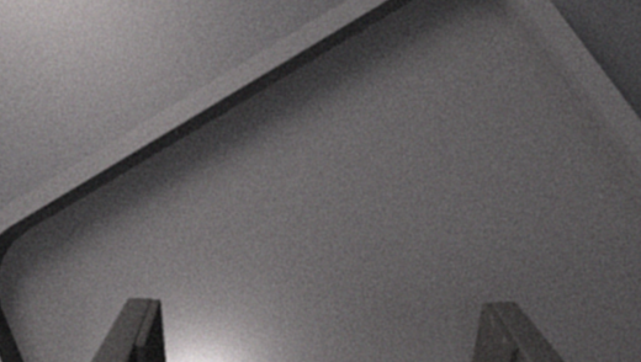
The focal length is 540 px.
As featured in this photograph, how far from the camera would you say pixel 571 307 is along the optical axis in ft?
0.443

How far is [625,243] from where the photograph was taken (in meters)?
0.137

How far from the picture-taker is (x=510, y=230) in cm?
14.0

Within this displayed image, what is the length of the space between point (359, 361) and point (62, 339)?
0.083 meters

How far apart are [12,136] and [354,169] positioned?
0.347 ft

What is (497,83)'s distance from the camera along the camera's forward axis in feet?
0.484

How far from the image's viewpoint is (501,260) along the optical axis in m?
0.139

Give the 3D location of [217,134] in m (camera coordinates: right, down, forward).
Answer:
(-0.029, -0.013, 0.152)

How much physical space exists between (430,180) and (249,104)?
5.4cm

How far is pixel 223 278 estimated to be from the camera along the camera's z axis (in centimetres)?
14.4

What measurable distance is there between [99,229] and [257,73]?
2.48 inches

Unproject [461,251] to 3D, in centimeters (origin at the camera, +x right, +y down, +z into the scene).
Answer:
(3.6, 1.8, 14.0)

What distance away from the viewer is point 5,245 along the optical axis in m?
0.149

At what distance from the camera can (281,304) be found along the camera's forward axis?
0.141 m
